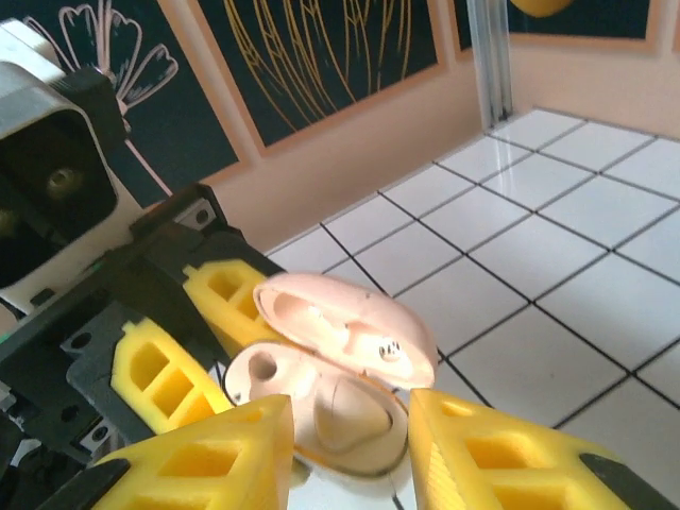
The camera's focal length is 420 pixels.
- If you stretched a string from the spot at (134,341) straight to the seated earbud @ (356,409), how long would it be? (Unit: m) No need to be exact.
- Measured point to point, the spot at (134,341) and the seated earbud @ (356,409) are 0.07 m apart.
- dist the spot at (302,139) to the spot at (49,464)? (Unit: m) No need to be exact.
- The spot at (302,139) and the spot at (49,464) are 0.50 m apart.
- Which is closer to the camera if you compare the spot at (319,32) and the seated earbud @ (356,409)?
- Between the spot at (319,32) and the seated earbud @ (356,409), the one closer to the camera is the seated earbud @ (356,409).
